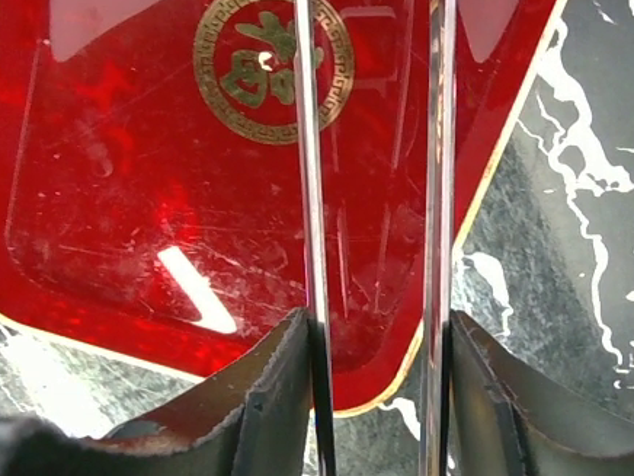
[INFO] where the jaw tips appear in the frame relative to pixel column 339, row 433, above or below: above
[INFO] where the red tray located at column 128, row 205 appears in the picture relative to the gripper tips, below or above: above
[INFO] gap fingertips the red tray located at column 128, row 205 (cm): 11.9
